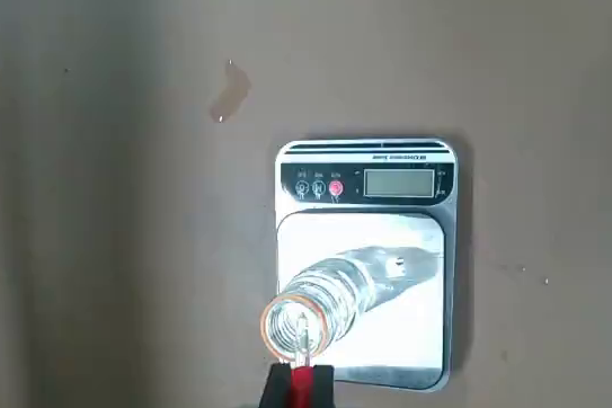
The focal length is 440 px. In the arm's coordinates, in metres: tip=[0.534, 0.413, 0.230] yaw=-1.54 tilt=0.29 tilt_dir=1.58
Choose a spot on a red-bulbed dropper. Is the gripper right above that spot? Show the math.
Red-bulbed dropper: pixel (299, 406)
Spot straight below the gripper: (389, 276)
Error right in the image ≈ 0.006 m, after correcting for the viewing angle (in raw pixels, the point is left of the landing spot)
Error up in the image ≈ 0.005 m, after correcting for the viewing angle (in raw pixels, the point is below the landing spot)
Image right, in the arm's axes = (cos(yaw), sin(yaw)) = (cos(-1.54), sin(-1.54)) = (0.031, -1.000)
Image up, in the arm's axes = (-sin(yaw), cos(yaw)) = (1.000, 0.031)
Move = error right × image right + error up × image up = 0.006 × (0.031, -1.000) + 0.005 × (1.000, 0.031) = (0.005, -0.006) m
Goal = tip + move = (0.534, 0.413) + (0.005, -0.006) = (0.539, 0.407) m
Length of the move = √(0.005² + (-0.006)²) = 0.008 m
Lined up (within 0.02 m)? 0.008 < 0.02, so yes
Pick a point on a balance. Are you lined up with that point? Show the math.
Balance: pixel (400, 182)
Spot straight below the gripper: (389, 276)
Error right in the image ≈ 0.006 m
Error up in the image ≈ 0.074 m
Image right, in the arm's axes = (cos(yaw), sin(yaw)) = (cos(-1.54), sin(-1.54)) = (0.031, -1.000)
Image up, in the arm's axes = (-sin(yaw), cos(yaw)) = (1.000, 0.031)
Move = error right × image right + error up × image up = 0.006 × (0.031, -1.000) + 0.074 × (1.000, 0.031) = (0.074, -0.004) m
Goal = tip + move = (0.534, 0.413) + (0.074, -0.004) = (0.608, 0.409) m
Length of the move = √(0.074² + (-0.004)²) = 0.074 m
Lined up (within 0.02 m)? 0.074 ≥ 0.02, so no
